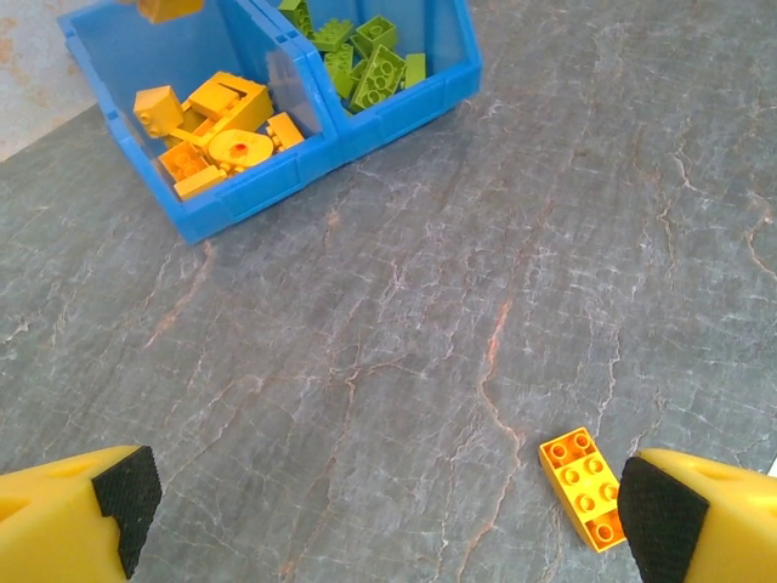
How far is the tabletop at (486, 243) from the lone small orange brick at (586, 488)? Use a full sentence.
=> The segment joining the tabletop and the lone small orange brick has a length of 0.199m.
Any idea how wide the lone small orange brick is? Use a full sentence.
=> In reality, the lone small orange brick is 0.035m wide.
Depth to the lone small orange brick, please. Use a full sentence.
=> The camera is separated from the lone small orange brick by 0.280m.
